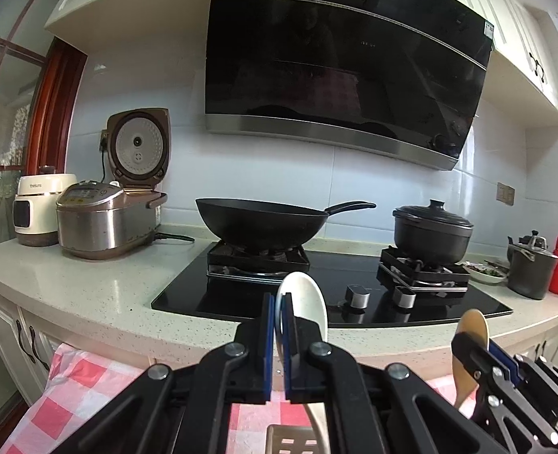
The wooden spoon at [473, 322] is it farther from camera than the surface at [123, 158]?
no
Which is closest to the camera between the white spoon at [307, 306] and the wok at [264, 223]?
the white spoon
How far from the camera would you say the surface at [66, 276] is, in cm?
37.9 centimetres
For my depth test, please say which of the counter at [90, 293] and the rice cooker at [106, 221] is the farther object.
the rice cooker
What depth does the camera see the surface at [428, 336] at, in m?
0.327 metres
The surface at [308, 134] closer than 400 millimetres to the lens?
no
